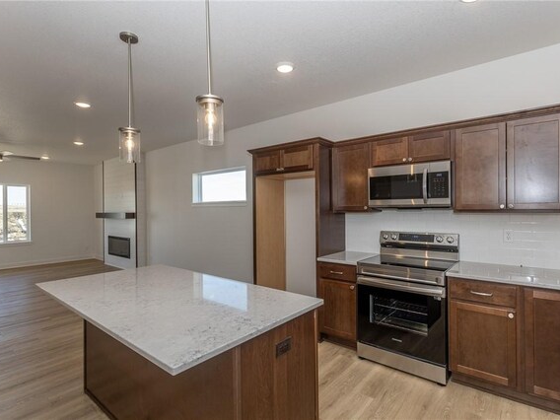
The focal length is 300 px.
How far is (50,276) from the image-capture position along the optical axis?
6.74 m

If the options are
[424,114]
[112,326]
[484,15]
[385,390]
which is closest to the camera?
[112,326]

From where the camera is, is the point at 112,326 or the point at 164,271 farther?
the point at 164,271

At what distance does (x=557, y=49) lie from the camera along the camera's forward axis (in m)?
2.42

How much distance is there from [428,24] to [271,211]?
264cm

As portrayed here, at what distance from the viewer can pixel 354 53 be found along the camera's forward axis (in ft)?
8.36

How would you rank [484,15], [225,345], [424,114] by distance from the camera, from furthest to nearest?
[424,114] > [484,15] > [225,345]

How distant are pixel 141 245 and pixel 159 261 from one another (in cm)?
70

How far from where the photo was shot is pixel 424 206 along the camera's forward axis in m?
2.76

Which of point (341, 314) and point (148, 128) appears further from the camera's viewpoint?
point (148, 128)

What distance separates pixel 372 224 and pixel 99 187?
8450mm

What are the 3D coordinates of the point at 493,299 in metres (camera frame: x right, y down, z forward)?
(1.62, 0.67, 2.25)

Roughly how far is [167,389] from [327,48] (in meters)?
2.65

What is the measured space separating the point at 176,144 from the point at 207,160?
1.13 m

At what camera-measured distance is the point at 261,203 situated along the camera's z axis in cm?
389

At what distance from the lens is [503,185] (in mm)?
2382

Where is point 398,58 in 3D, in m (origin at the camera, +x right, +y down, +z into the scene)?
(1.04, -1.33, 2.63)

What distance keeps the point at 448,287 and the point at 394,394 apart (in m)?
0.95

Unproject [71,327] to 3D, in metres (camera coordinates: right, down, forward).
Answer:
(-2.64, 1.49, 3.86)

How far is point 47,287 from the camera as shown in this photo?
2.29m

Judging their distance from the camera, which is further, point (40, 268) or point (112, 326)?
point (40, 268)

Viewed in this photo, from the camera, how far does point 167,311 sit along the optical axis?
167cm

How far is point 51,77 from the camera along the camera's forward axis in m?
2.98
